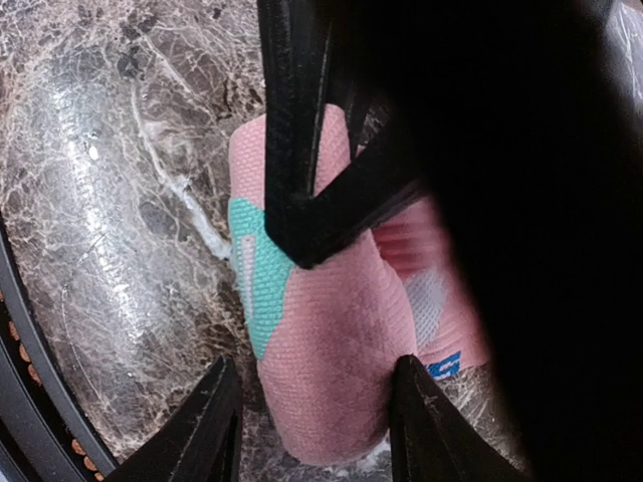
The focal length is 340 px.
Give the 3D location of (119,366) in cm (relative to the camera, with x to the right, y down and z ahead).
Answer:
(-6.6, 4.2, 10.0)

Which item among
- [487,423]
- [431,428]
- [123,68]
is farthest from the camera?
[487,423]

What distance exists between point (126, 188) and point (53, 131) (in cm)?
3.6

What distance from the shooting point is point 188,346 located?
0.351 feet

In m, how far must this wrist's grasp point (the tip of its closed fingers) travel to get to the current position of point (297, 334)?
0.010

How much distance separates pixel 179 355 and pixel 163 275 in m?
0.028

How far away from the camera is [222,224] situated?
0.110m

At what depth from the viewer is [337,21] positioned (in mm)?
63

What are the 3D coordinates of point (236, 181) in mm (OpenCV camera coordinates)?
(-20, -16, 88)

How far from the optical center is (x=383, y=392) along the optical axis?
0.262 feet

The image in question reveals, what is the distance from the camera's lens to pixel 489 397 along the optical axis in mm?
147

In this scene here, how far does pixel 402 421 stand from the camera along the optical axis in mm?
66

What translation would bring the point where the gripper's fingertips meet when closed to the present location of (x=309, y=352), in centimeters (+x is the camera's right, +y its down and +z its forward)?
(-0.1, -0.4, -0.4)

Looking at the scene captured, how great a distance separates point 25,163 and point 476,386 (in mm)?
211

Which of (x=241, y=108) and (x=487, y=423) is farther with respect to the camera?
(x=487, y=423)

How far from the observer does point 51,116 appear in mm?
91

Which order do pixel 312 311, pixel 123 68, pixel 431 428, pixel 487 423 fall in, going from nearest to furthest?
pixel 431 428, pixel 312 311, pixel 123 68, pixel 487 423

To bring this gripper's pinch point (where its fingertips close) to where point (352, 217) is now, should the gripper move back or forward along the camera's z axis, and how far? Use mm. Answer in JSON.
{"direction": "back", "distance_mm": 17}

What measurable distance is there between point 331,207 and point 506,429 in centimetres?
17.9

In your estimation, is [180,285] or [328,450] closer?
[328,450]

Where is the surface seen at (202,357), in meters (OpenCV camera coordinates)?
(-0.037, 0.039, 0.109)

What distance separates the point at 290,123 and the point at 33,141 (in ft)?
0.312

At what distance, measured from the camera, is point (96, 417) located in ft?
0.318

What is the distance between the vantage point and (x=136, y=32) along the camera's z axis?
0.098 meters

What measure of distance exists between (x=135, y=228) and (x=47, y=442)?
94 millimetres

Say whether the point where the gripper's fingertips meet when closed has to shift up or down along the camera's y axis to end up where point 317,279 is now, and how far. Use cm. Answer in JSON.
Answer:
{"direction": "up", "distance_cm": 2.2}

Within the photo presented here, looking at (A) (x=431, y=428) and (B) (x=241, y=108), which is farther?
(B) (x=241, y=108)
